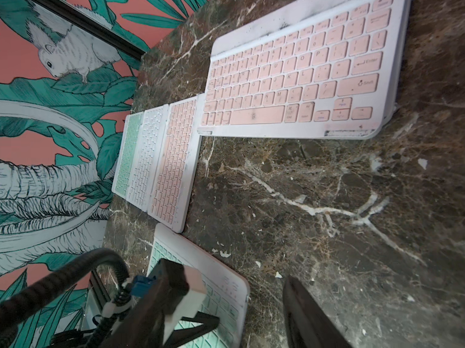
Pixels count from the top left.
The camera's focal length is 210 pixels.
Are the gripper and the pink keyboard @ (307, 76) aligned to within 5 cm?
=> nope
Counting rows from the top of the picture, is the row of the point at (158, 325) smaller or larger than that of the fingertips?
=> larger
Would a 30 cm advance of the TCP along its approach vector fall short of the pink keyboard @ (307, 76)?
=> nope
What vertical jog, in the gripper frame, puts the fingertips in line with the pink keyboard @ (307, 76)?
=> up by 7.4 cm
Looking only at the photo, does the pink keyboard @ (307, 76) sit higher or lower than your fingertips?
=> higher
